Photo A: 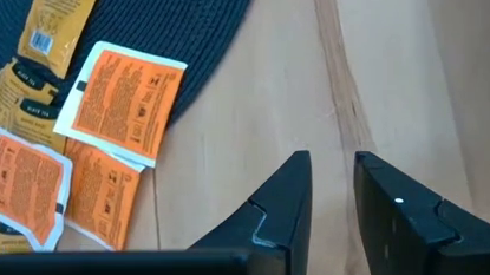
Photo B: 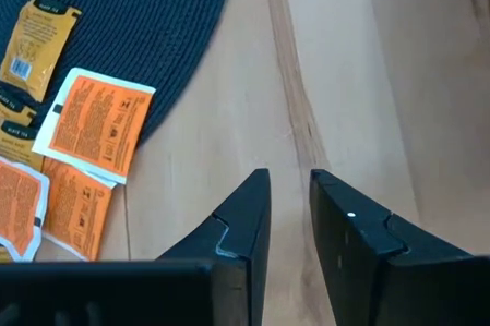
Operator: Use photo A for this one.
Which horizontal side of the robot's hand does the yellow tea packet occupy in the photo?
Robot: Left.
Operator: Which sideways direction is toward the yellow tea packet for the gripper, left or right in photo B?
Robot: Left.
